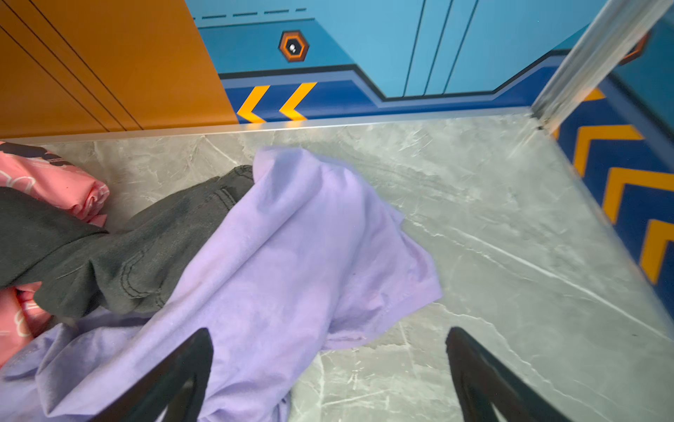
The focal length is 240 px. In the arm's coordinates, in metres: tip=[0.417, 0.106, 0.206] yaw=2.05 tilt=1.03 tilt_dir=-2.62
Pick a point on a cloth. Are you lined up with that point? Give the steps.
Cloth: pixel (305, 296)
Spot straight below the gripper: (340, 355)
Gap right in the image ≈ -0.035 m
Gap up in the image ≈ 0.051 m
Image right, in the arm's axes = (cos(yaw), sin(yaw)) = (cos(2.05), sin(2.05)) = (-0.461, 0.887)
Image up, in the arm's axes = (-sin(yaw), cos(yaw)) = (-0.887, -0.461)
Move = gap right * image right + gap up * image up = -0.035 * (-0.461, 0.887) + 0.051 * (-0.887, -0.461) = (-0.029, -0.055) m
Target = tip + move = (0.417, 0.106) + (-0.029, -0.055) = (0.388, 0.051) m
Length of the move = sqrt((-0.029)^2 + (-0.055)^2) = 0.062 m
Lined up (within 0.02 m)? 0.062 >= 0.02, so no
